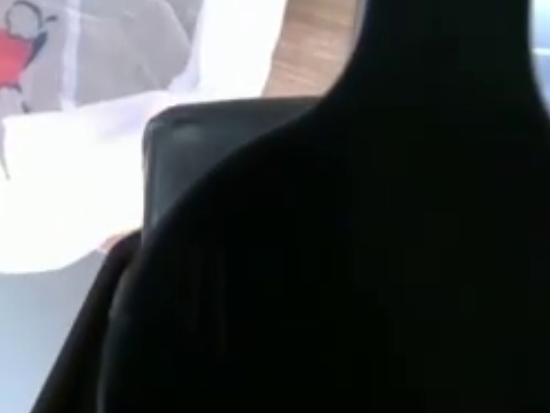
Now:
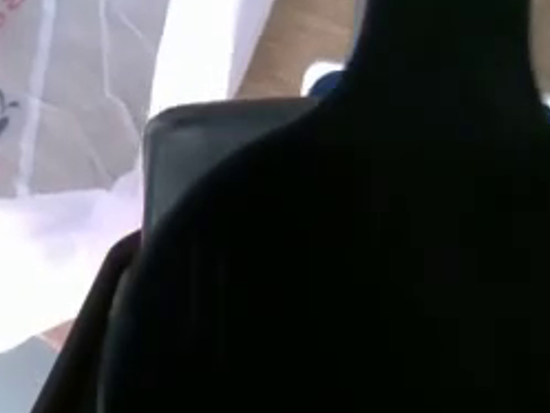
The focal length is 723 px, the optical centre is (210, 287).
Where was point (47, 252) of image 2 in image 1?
[99, 161]
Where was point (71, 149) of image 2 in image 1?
[116, 58]
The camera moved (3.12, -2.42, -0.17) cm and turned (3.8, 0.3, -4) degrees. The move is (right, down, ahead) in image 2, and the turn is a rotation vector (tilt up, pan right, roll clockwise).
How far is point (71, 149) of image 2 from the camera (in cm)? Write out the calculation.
Match in image 1: (116, 58)
Lens distortion: small
Corrected for the turn = (116, 58) rotated by (-3.8, -0.3, 4) degrees = (128, 104)
Parallax in x = 128 - 71 = 57 px
Pixels from centre = 128 - 210 = -82 px
Depth = (focal length * move right - pixels from centre * move ahead) / parallax = (723 * 3.12 - (-82) * (-0.17)) / 57 = (2255.76 - 13.94) / 57 = 2241.82 / 57 = 39.3 cm
